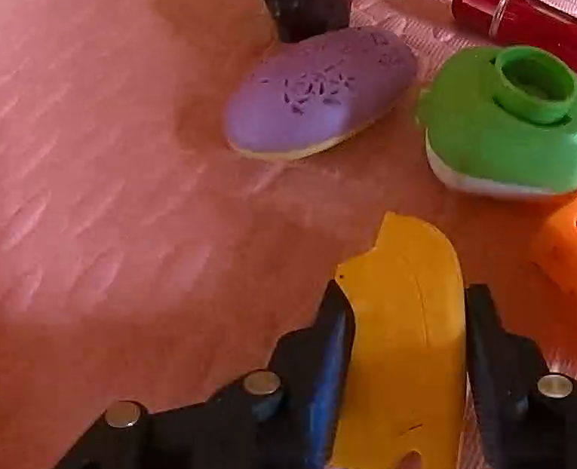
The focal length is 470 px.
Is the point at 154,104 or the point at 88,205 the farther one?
the point at 154,104

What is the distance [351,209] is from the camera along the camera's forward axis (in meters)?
0.148

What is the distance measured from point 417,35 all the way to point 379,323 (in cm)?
14.5

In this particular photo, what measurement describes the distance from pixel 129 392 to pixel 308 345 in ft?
0.210

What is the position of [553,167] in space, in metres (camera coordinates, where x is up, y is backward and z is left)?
(0.018, -0.116, -0.075)

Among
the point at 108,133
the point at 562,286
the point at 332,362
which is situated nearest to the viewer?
the point at 332,362

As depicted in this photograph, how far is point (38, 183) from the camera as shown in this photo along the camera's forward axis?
16.2 centimetres

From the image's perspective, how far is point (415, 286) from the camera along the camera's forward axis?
10.3cm

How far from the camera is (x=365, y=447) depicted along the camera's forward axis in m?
0.097

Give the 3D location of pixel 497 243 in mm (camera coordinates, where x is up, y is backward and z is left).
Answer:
(-4, -138, -66)

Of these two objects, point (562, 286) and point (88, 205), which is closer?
point (562, 286)

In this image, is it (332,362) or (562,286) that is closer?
(332,362)

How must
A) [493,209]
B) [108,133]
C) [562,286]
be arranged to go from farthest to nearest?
[108,133] → [493,209] → [562,286]

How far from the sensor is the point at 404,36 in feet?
0.624

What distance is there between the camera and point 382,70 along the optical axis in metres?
0.145

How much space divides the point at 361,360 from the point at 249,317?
0.042m

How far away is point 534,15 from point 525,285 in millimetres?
120

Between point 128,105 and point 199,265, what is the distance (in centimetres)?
8.0

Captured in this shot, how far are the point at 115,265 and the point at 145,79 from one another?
0.085 m

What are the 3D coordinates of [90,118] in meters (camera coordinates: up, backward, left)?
(0.044, -0.176, 0.084)

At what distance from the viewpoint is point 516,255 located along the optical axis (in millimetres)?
135

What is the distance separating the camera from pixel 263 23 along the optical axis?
0.652 ft

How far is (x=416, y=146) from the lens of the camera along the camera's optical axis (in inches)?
6.25
